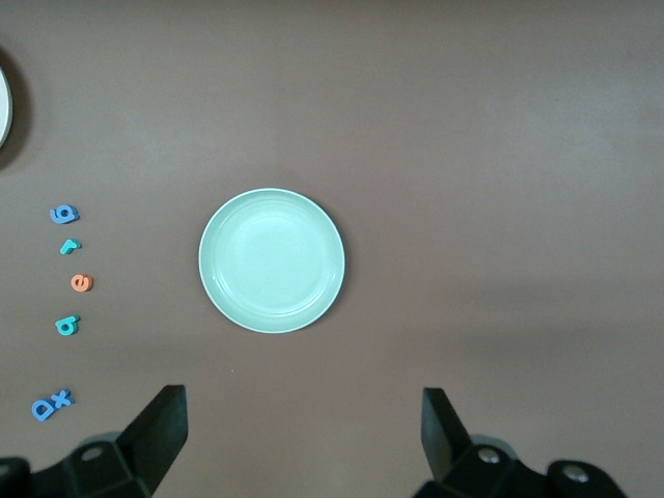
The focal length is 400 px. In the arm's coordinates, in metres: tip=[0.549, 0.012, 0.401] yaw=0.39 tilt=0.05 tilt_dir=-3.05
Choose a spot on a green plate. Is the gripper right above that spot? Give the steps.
Green plate: at (271, 253)
Going straight down, the gripper lands at: (336, 265)
Error right in the picture ≈ -0.091 m
Error up in the picture ≈ 0.016 m
Picture right, in the arm's axes = (cos(yaw), sin(yaw)) = (cos(0.39), sin(0.39)) = (0.925, 0.380)
Picture up, in the arm's axes = (-sin(yaw), cos(yaw)) = (-0.380, 0.925)
Move = error right × picture right + error up × picture up = -0.091 × (0.925, 0.380) + 0.016 × (-0.380, 0.925) = (-0.090, -0.020) m
Goal = tip + move = (0.549, 0.012) + (-0.090, -0.020) = (0.459, -0.008) m
Length of the move = √((-0.090)² + (-0.020)²) = 0.092 m
Lined up (within 0.02 m)? 0.092 ≥ 0.02, so no
